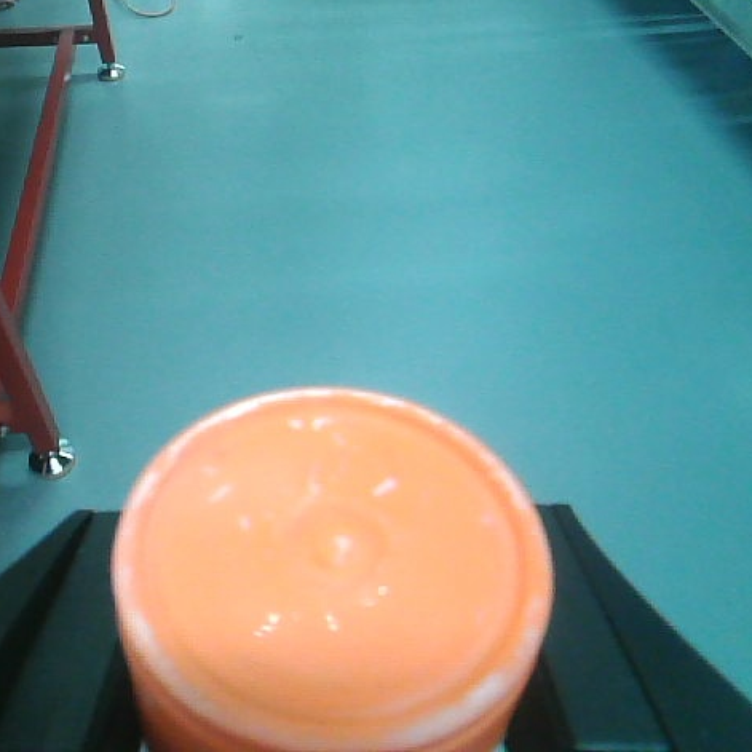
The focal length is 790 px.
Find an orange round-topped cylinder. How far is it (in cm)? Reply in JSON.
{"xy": [332, 561], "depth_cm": 9.5}
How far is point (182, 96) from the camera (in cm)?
231.4
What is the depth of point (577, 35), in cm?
258.6
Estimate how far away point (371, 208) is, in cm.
180.3
